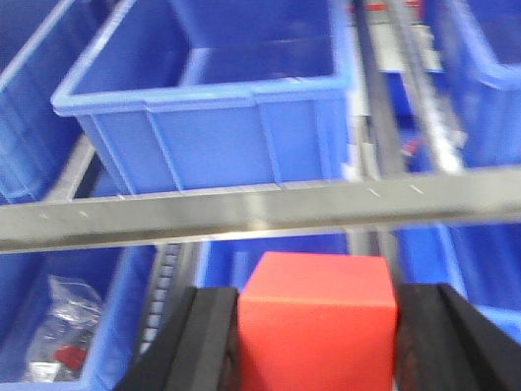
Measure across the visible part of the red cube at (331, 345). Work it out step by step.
Physical span ≈ 3.2 cm
Endpoints: (241, 345), (393, 345)
Span in the image = 393 - 241 = 152 px
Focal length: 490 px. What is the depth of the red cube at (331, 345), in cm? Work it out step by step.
Distance from the camera = focal length * physical span / span in the image = 490 * 3.2 / 152 = 10.3 cm
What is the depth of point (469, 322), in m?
0.092
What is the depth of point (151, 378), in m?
0.081
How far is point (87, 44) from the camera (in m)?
0.845
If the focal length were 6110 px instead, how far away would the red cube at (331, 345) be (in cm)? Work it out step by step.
Distance from the camera = focal length * physical span / span in the image = 6110 * 3.2 / 152 = 128.6 cm
